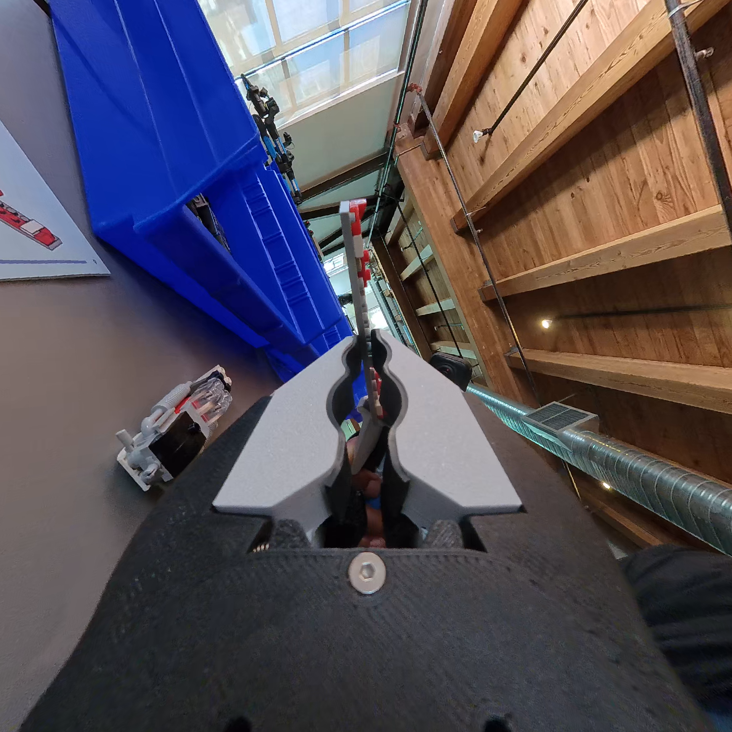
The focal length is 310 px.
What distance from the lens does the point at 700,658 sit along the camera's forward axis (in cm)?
22.7

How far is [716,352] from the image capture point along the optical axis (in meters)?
2.451

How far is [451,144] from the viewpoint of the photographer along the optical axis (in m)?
4.597

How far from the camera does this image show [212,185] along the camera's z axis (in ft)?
1.363

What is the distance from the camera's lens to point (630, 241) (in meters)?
2.387

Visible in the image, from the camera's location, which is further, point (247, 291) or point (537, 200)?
point (537, 200)

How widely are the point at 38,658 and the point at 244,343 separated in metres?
0.264

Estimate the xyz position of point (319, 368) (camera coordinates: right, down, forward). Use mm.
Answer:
(-16, 1, 106)

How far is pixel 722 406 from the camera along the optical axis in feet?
7.418

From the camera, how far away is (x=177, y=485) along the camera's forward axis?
0.224 feet

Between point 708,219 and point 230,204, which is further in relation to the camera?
point 708,219

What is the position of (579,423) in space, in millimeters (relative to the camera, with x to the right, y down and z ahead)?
(2246, 604, 3233)

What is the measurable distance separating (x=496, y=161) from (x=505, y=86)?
0.743 metres

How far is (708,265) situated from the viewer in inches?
88.69

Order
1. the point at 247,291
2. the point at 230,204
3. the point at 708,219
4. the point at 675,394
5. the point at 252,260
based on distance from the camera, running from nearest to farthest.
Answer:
the point at 247,291, the point at 252,260, the point at 230,204, the point at 708,219, the point at 675,394

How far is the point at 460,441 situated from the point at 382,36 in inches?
184.94

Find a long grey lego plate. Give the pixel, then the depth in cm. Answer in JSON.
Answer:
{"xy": [353, 253], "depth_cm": 10.9}
